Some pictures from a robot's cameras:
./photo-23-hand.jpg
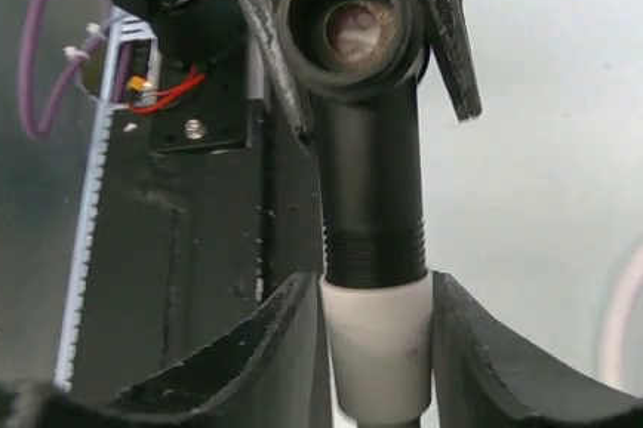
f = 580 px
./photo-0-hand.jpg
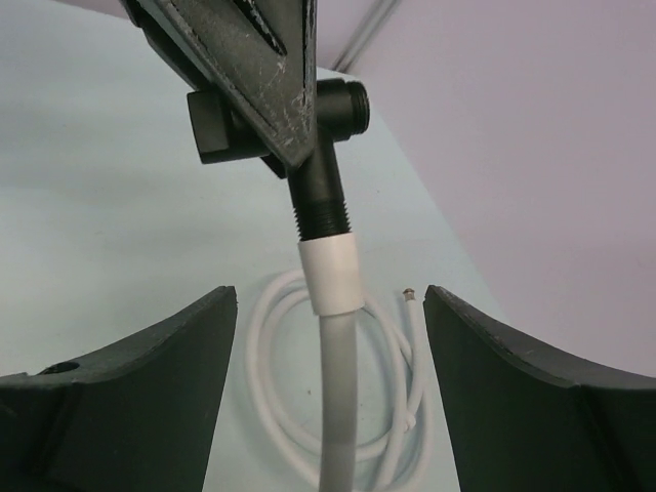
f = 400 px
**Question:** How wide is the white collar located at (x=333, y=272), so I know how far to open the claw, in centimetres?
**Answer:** ~2.0 centimeters

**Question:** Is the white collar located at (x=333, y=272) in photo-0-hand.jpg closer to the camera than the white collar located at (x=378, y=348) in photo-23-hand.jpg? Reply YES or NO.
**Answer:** NO

